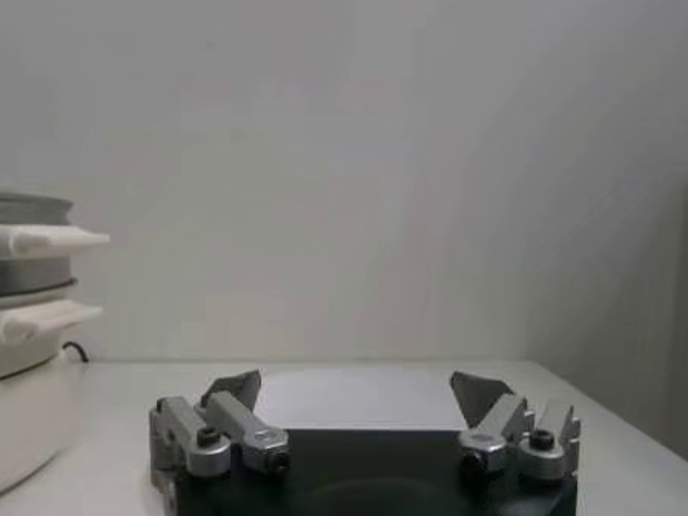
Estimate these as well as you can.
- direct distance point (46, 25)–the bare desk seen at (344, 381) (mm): 658
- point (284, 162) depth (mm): 729
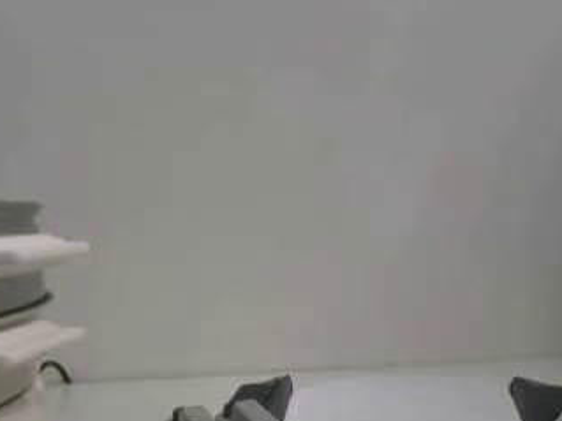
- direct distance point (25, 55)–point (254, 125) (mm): 291
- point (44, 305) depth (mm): 435
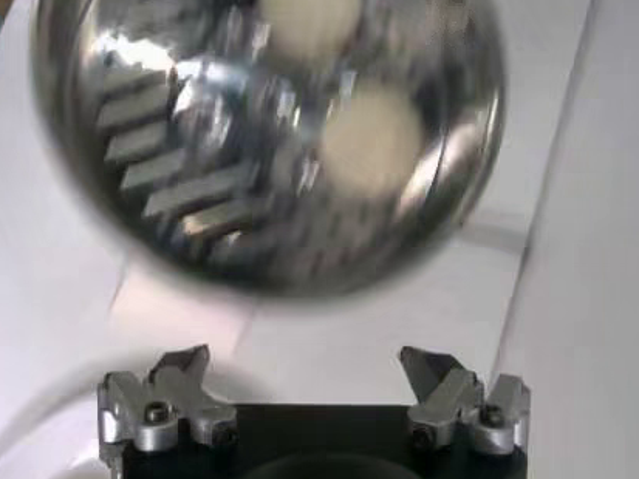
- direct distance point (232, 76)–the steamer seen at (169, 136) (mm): 65
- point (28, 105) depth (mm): 465
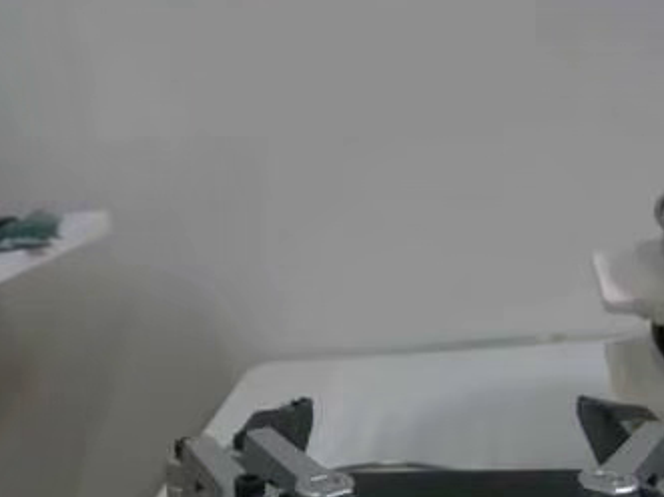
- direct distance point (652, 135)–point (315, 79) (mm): 350
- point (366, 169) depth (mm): 708
